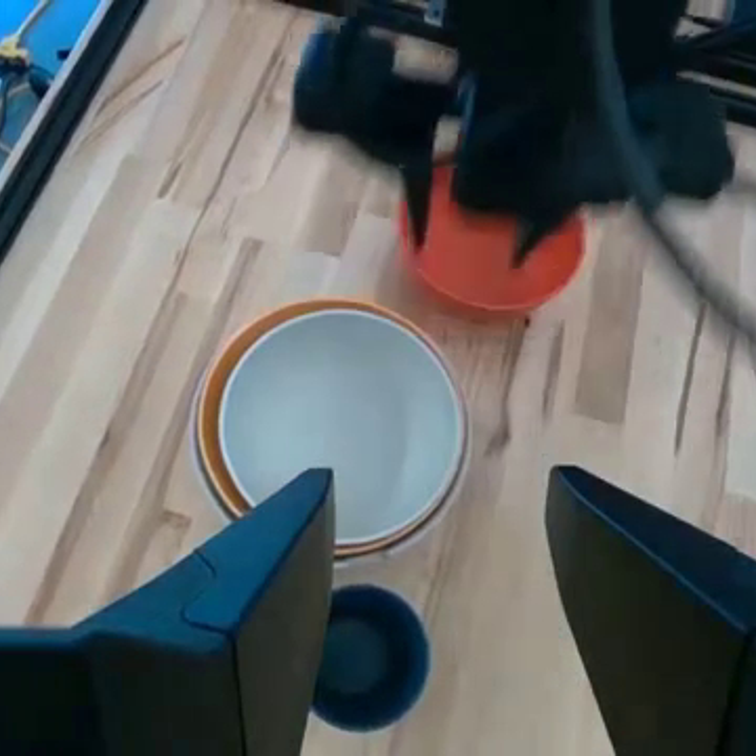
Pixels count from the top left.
Determine how far the end effector tips are from the small dark blue cup. Report lengths in cm. Answer in JSON.
Answer:
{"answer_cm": 31.8}
